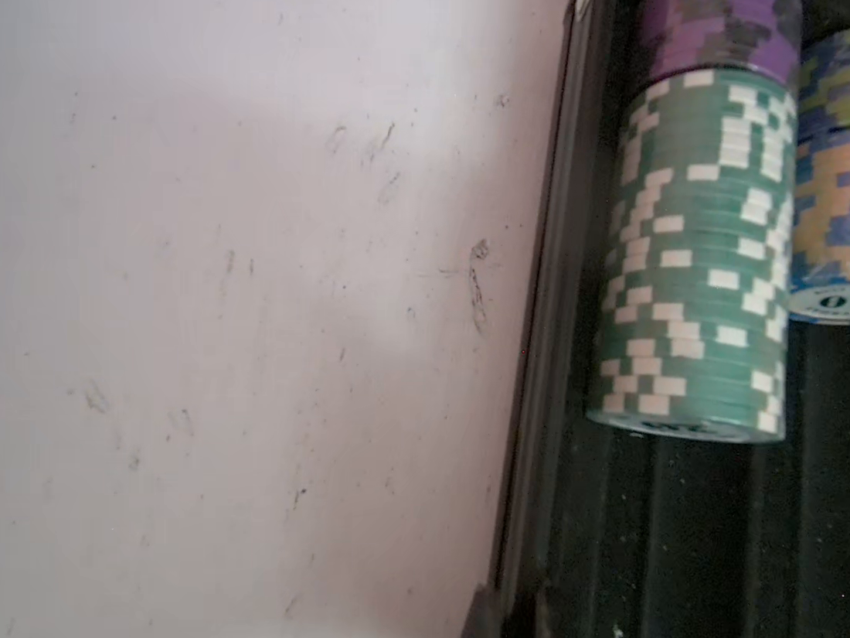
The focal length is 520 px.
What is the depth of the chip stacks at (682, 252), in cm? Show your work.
Actual size ≈ 3.5 cm
Edges: (608, 250), (788, 257)
Size in pixels = √((788 - 608)² + (257 - 250)²) = 180 px
Depth = focal length × actual size / size in pixels = 520 × 3.5 / 180 = 10.1 cm
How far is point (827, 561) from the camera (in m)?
0.131
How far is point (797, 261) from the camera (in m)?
0.119
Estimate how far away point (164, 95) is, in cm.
12.3
